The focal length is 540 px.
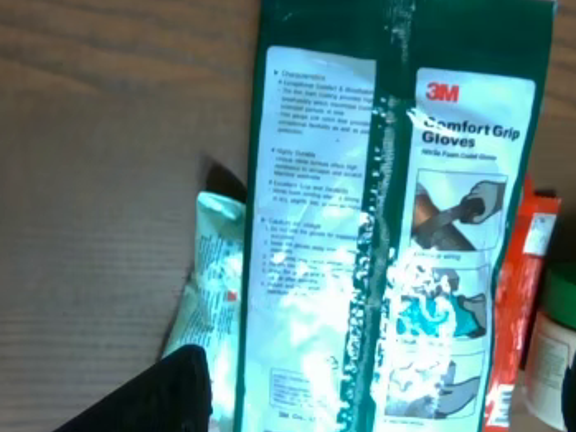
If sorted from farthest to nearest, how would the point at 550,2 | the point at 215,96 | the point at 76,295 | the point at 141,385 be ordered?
the point at 76,295, the point at 215,96, the point at 550,2, the point at 141,385

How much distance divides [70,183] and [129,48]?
0.245 feet

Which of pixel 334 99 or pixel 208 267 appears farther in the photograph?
pixel 208 267

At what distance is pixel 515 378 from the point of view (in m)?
0.318

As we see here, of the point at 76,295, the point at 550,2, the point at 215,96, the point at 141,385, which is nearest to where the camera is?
the point at 141,385

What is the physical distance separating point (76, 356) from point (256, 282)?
11.5 cm

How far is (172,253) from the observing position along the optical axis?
303 millimetres

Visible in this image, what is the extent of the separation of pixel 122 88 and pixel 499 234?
0.203 metres

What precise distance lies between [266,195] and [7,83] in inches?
5.37

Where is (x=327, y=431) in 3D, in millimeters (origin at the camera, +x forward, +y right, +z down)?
(288, 22, 113)

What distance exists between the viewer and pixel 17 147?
28.7 cm

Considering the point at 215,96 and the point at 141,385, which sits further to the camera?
the point at 215,96

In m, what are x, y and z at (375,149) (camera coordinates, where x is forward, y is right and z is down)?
(0.245, 0.041, -0.031)

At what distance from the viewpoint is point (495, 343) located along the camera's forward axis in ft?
1.005

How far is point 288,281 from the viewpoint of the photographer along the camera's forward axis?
0.876 ft

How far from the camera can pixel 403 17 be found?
0.781ft

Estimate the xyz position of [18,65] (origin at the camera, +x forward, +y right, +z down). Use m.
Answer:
(0.278, -0.127, -0.073)

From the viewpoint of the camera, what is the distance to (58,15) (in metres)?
0.272

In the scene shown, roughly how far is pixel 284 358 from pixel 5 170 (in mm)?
166

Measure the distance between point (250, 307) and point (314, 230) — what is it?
2.06 inches

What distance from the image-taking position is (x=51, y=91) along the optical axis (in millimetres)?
281

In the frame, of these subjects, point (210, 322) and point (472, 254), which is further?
point (210, 322)

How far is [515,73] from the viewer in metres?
0.240
